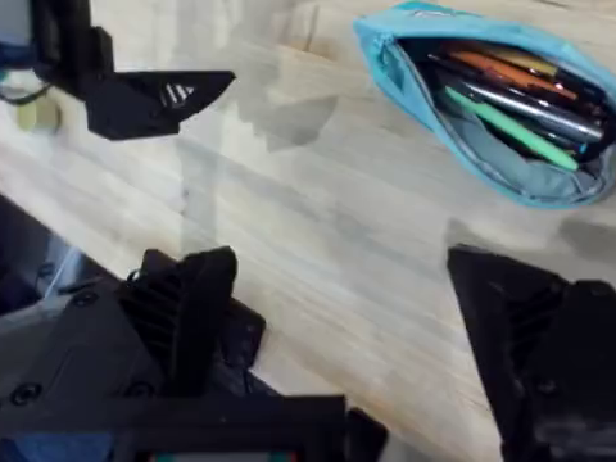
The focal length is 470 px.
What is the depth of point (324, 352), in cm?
49.7
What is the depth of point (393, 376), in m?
0.46
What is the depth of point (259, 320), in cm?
53.0
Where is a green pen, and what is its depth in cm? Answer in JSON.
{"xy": [481, 109], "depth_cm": 35.1}
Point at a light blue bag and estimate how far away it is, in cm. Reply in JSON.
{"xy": [542, 185], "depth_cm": 31.7}
